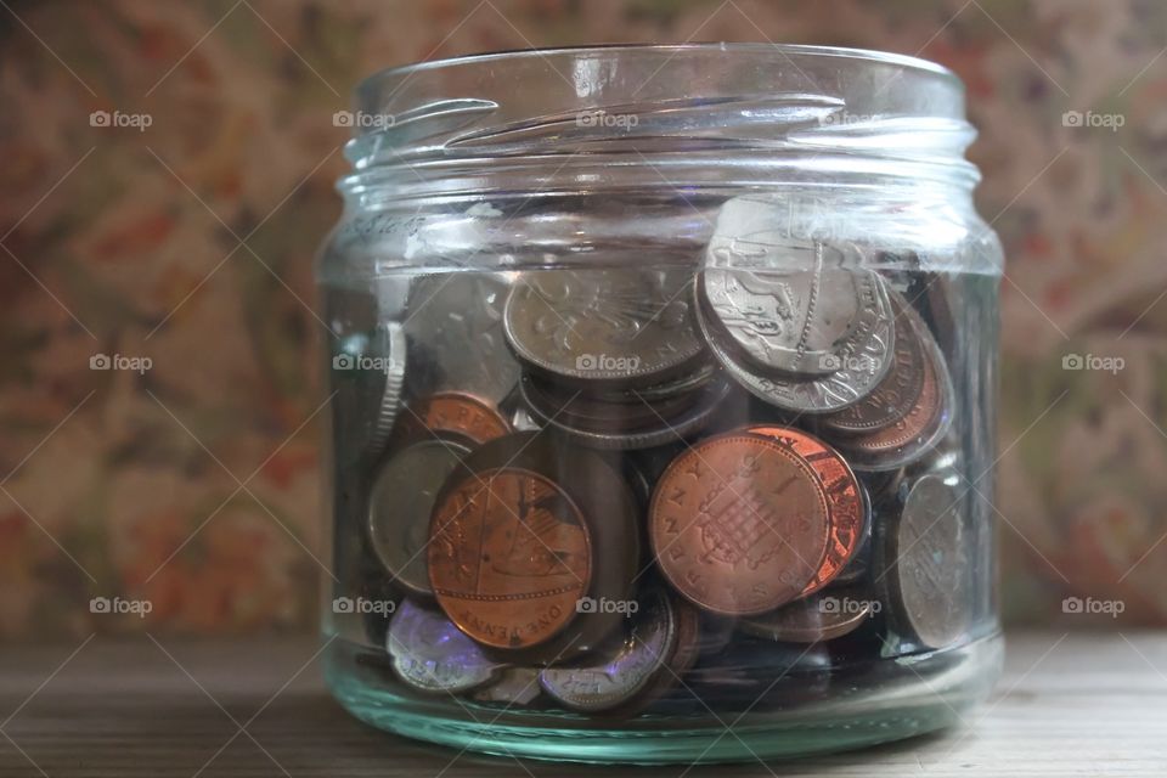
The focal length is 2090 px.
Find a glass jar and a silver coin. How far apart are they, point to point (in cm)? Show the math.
Glass jar: pixel (664, 404), depth: about 22.9 cm
Silver coin: pixel (808, 389), depth: about 23.2 cm
Gap in the image plane: about 1.6 cm
Depth gap = 23.2 - 22.9 = 0.3 cm
Distance = sqrt(gap in the image plane^2 + depth gap^2) = sqrt(1.6^2 + 0.3^2) = 1.6 cm
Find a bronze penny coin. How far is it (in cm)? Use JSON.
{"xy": [541, 564], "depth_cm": 23.1}
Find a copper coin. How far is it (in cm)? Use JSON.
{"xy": [739, 523], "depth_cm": 23.0}
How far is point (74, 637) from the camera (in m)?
0.319
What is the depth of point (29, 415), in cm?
31.5
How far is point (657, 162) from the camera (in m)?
0.238
